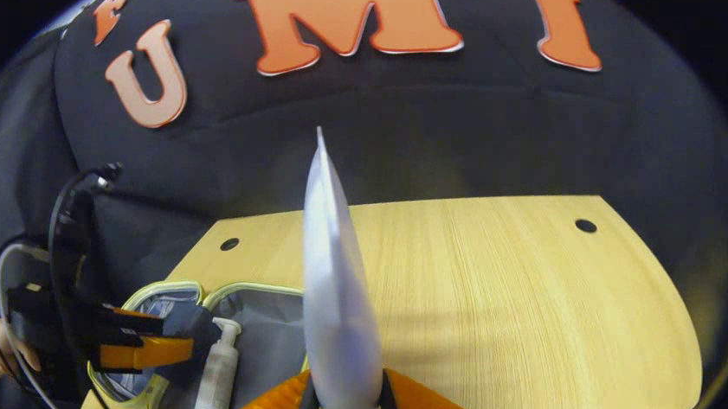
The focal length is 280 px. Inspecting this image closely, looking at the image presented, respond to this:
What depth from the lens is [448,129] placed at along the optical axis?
52.2 cm

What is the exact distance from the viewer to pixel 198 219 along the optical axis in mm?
730

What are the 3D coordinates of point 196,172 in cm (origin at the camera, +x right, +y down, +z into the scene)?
(-42.1, -11.1, 62.1)

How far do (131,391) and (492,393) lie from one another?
528 millimetres

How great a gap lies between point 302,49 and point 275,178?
347 millimetres

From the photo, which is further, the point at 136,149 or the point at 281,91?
the point at 136,149

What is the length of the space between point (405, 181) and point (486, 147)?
20.0cm

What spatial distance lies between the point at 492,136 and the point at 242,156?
1.779 feet

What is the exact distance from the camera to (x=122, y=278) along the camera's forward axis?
0.79 metres

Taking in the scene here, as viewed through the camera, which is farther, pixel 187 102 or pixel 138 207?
pixel 138 207

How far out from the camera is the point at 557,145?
50.3cm

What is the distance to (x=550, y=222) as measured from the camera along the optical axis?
509 mm

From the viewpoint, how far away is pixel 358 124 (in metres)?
0.53

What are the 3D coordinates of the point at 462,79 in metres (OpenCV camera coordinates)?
(0.183, -0.269, 0.447)

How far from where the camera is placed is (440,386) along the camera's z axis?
257 mm

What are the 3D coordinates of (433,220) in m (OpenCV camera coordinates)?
(0.150, 0.035, 0.588)

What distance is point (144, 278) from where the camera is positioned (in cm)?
81.9

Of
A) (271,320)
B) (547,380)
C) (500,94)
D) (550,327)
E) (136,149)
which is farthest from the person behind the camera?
(136,149)

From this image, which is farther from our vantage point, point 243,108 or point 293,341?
point 243,108

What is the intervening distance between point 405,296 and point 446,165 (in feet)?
1.09

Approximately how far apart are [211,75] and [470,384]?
72.9cm

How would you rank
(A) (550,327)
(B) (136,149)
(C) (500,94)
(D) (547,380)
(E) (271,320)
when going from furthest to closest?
(B) (136,149), (C) (500,94), (E) (271,320), (A) (550,327), (D) (547,380)

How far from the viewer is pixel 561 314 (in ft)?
1.01
